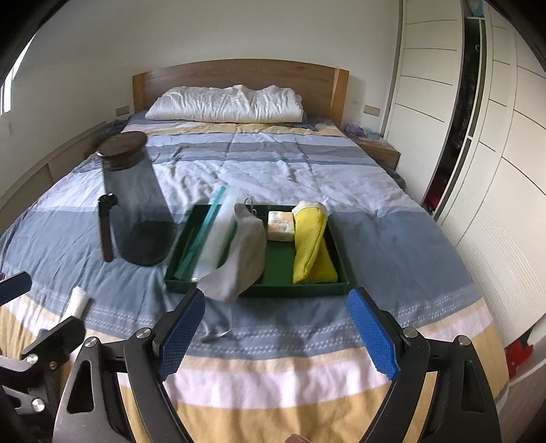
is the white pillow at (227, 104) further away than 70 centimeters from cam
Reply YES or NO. YES
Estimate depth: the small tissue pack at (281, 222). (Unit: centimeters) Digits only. 44.6
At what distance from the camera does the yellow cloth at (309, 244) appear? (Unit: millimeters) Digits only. 376
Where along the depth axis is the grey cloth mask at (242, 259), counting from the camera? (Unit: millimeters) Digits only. 321
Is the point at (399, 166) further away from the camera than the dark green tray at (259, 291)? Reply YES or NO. YES
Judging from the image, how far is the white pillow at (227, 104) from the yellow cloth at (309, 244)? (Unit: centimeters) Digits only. 114.5
